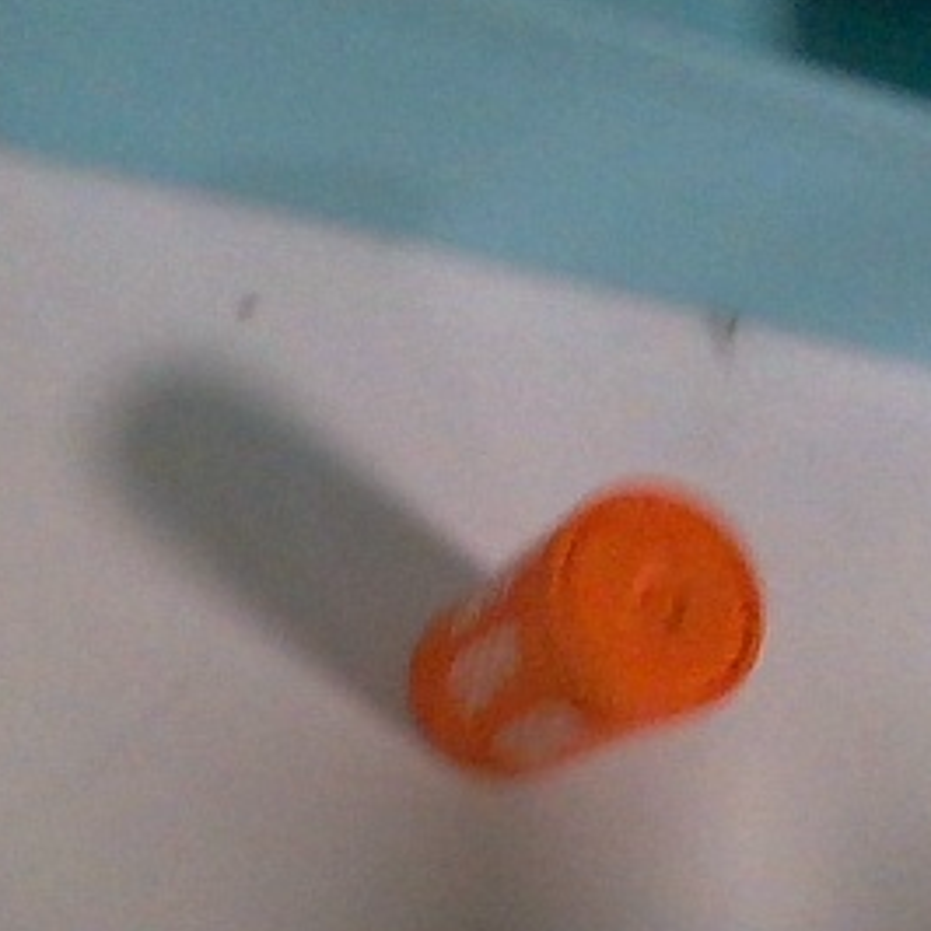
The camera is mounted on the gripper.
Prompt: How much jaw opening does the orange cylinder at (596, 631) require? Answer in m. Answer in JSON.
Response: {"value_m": 0.04}

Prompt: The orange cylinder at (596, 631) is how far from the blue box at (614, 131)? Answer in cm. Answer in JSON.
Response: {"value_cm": 12}

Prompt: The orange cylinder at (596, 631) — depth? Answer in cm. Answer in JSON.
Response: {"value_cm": 25}

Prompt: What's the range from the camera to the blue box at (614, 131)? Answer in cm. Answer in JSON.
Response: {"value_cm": 29}

